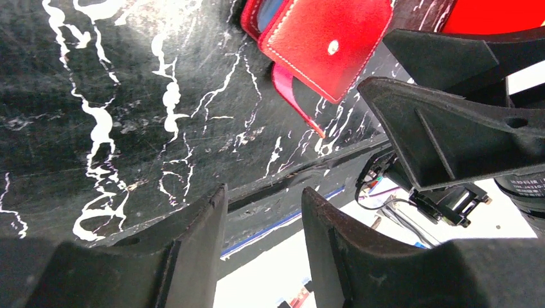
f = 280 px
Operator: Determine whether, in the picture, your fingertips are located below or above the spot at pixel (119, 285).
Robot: In the picture, the fingertips are above the spot at pixel (119, 285).
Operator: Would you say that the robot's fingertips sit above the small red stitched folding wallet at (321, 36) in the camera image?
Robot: No.
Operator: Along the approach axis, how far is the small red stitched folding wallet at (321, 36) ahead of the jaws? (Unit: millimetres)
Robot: Approx. 61 mm.
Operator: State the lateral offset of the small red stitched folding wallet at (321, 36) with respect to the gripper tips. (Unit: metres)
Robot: For the small red stitched folding wallet at (321, 36): 0.031 m to the right.
